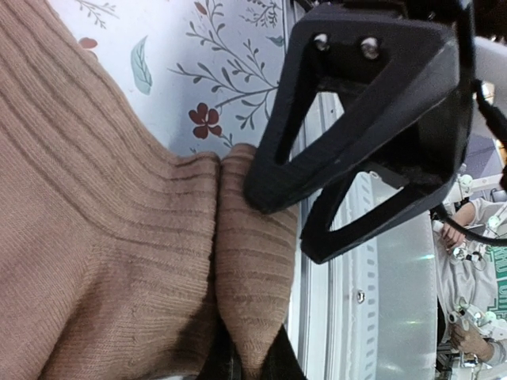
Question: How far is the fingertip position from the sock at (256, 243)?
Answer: ~3.7 centimetres

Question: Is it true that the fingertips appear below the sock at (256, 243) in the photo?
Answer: yes

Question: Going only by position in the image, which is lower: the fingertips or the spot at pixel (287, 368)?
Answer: the spot at pixel (287, 368)

